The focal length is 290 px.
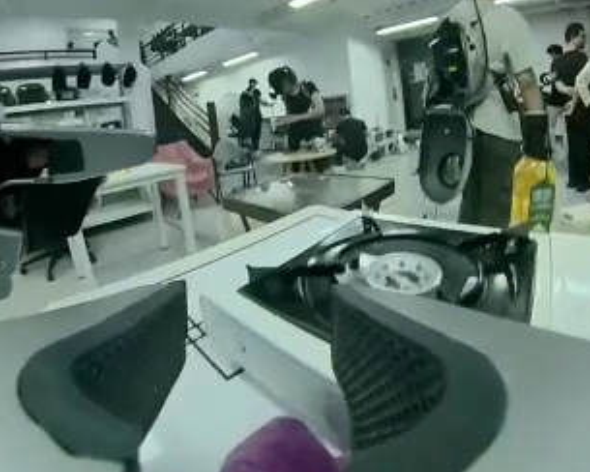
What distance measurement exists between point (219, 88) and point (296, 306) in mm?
4589

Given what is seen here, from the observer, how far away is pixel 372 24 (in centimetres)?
397.3

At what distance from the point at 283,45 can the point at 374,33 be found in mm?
1590

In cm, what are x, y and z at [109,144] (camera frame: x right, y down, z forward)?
(-11.4, -5.1, 15.0)

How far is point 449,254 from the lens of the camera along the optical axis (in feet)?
0.916

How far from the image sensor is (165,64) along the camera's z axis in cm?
372.3

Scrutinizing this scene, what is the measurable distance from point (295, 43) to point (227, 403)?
4903 millimetres

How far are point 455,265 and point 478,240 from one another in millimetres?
41

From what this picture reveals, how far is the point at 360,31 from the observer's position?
399.6cm

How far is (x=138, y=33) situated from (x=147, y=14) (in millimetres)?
413

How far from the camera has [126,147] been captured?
16.1 cm

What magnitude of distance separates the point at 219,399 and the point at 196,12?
13.826 ft

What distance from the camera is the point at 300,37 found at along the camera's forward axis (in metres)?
3.965

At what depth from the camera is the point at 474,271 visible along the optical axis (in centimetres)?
24.9

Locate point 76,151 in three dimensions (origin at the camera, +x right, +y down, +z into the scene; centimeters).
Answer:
(-12.7, -4.2, 13.6)

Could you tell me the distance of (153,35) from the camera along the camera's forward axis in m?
3.466

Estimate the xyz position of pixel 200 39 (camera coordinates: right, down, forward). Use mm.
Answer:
(-1464, -3019, 3686)

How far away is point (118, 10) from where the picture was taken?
247.1cm
